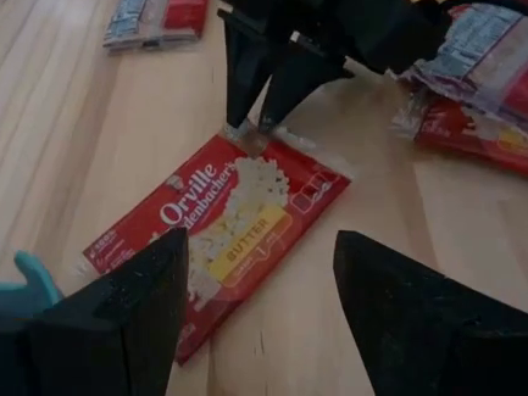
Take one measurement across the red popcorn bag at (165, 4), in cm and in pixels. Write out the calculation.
True size ≈ 9.9 cm
Edges: (118, 4), (206, 4)
Size in the image = 206 − 118 = 88 px
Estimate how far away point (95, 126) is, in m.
0.352
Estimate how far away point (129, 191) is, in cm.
30.5
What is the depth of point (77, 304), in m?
0.064
